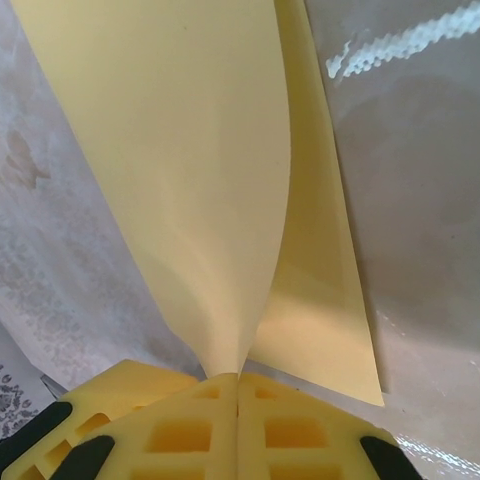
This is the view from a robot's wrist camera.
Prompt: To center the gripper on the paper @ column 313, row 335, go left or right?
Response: right

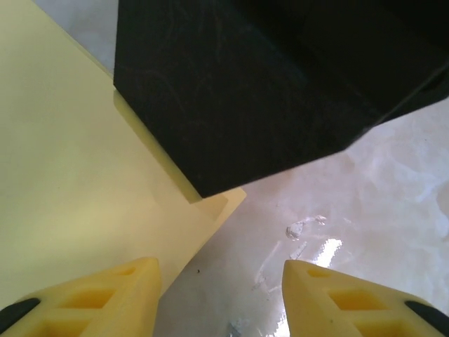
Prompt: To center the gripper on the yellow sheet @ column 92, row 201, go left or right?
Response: left

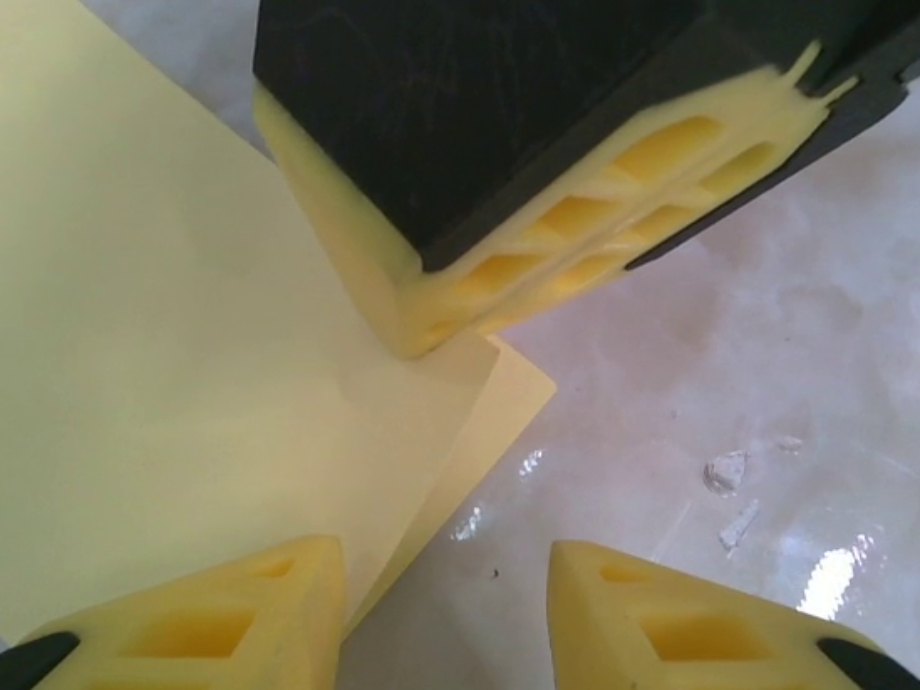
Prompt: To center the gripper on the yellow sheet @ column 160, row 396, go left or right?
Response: left

